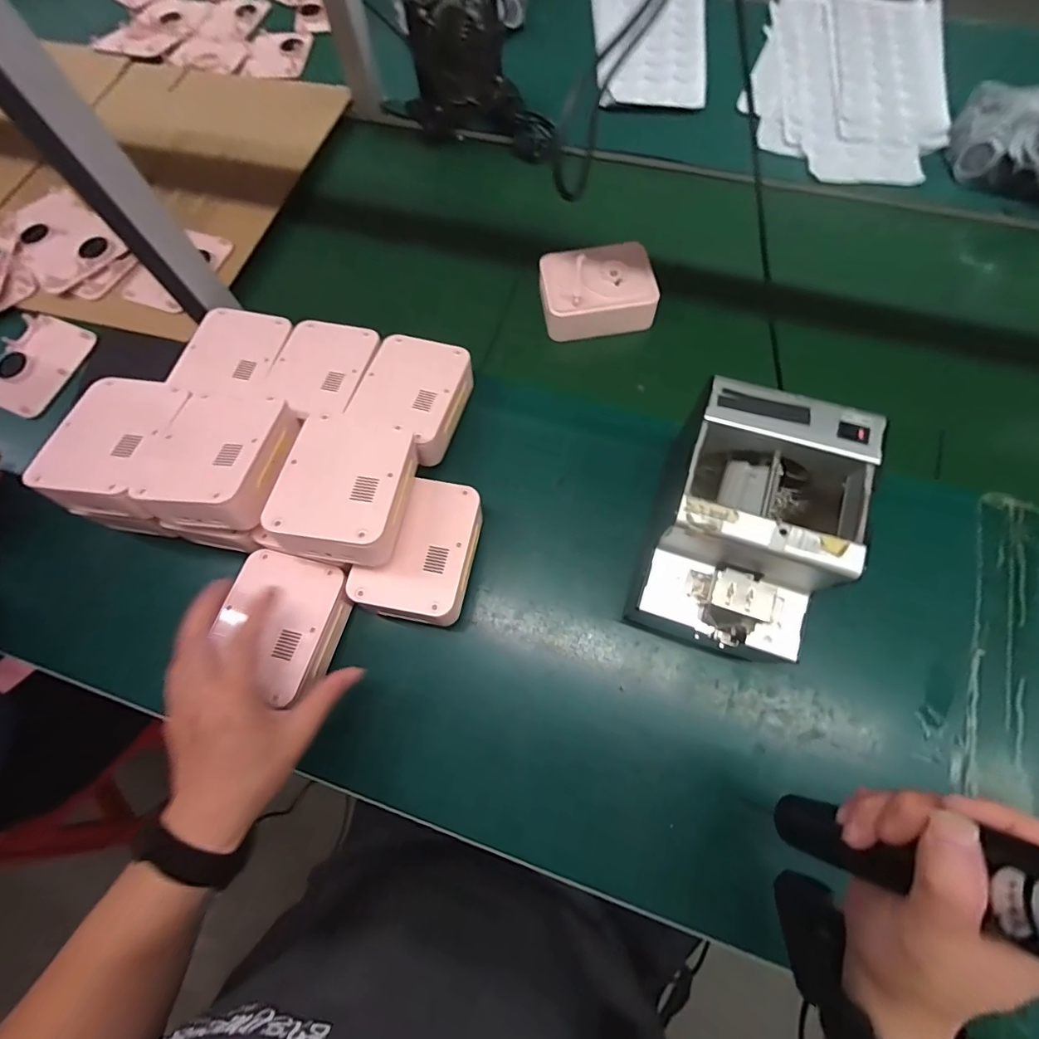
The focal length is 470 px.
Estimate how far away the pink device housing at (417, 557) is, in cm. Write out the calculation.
Edge pixels: (434, 480), (400, 619)
Physical span ≈ 13.8 cm
Span in pixels = √((434 - 400)² + (619 - 480)²) = 143 px
Distance = focal length × physical span / span in pixels = 470 × 13.8 / 143 = 45.4 cm
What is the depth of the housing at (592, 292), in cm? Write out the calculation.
Edge pixels: (540, 301), (658, 284)
Physical span ≈ 14.0 cm
Span in pixels = √((658 - 540)² + (301 - 284)²) = 119 px
Distance = focal length × physical span / span in pixels = 470 × 14.0 / 119 = 55.3 cm
